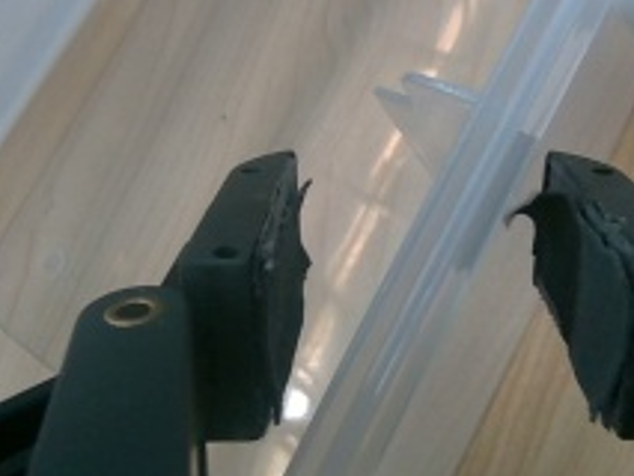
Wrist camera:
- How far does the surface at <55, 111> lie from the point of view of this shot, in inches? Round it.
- 10 inches
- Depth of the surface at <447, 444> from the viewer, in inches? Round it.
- 6 inches
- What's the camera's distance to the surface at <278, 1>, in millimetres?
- 218 millimetres
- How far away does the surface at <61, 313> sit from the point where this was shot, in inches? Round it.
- 9 inches
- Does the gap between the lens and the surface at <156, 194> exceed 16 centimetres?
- Yes
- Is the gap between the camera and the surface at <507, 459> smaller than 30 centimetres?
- Yes
